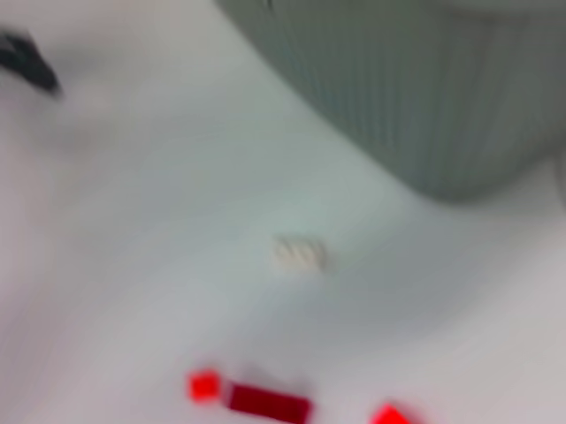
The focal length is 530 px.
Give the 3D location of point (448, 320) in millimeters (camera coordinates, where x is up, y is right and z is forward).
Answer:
(-65, 97, 325)

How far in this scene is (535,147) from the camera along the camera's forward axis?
1.006ft

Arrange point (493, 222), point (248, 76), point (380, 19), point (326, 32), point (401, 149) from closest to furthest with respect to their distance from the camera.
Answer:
point (380, 19) < point (326, 32) < point (401, 149) < point (493, 222) < point (248, 76)

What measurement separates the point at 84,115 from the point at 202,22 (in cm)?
12.8

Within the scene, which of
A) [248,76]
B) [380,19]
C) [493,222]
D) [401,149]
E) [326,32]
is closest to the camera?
[380,19]

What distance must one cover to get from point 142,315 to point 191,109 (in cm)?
16.7

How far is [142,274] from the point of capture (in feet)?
1.23

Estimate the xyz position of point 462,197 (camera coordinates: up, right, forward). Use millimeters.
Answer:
(10, 109, 336)

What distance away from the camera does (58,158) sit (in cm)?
43.2

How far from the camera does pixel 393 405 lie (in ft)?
1.02

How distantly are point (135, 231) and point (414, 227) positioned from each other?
0.646 ft

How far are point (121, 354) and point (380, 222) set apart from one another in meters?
0.19

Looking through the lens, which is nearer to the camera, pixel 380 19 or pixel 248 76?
pixel 380 19

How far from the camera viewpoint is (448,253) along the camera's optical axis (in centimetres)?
34.1

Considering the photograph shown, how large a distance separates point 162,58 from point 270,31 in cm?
16.2

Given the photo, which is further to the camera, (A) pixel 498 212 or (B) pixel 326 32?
(A) pixel 498 212

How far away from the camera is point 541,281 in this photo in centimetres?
32.4

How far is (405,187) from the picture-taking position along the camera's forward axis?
0.36 meters

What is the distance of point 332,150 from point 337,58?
0.12 meters

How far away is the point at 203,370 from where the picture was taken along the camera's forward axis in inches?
13.36

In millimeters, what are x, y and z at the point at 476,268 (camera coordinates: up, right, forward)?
(-34, 116, 334)

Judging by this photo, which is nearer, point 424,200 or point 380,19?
point 380,19

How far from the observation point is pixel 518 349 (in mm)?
312
